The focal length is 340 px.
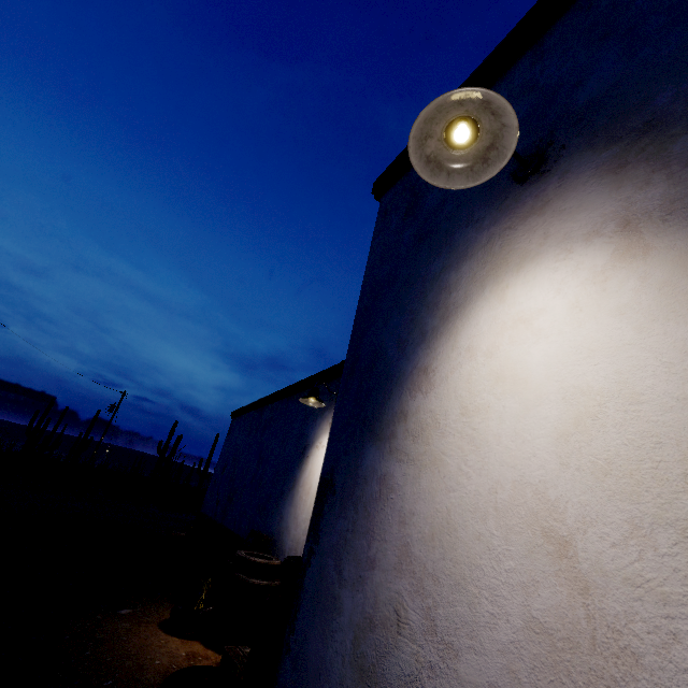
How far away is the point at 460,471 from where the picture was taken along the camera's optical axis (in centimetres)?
147

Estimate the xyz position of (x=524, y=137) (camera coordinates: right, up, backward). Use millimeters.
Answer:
(1050, 1207, -2006)

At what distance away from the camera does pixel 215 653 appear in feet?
13.2

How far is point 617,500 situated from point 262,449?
8.42 m

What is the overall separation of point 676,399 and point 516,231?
42.4 inches

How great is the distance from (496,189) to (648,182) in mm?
856

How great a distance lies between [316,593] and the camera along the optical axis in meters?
1.97

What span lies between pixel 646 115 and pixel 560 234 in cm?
53

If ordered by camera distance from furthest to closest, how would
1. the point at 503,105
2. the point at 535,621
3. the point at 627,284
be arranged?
the point at 503,105 > the point at 627,284 > the point at 535,621

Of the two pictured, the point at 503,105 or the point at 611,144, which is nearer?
the point at 503,105

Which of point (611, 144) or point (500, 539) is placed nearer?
point (500, 539)

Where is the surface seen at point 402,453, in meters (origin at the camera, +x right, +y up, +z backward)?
(0.31, -0.58, -1.82)

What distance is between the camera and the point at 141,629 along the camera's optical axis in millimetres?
4172

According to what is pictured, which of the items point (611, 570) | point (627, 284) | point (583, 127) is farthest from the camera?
point (583, 127)

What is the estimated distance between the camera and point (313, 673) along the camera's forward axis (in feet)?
5.72

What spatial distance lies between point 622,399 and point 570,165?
1.18 m

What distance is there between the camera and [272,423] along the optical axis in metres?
8.79

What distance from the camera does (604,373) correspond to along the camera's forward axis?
45.0 inches

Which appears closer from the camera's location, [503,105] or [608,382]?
[608,382]

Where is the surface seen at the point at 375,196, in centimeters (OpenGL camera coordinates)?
(34, 158, -368)

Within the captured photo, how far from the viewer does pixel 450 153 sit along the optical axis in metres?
1.65

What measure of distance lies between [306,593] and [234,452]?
9.44m

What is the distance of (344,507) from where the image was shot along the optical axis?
2.07 metres
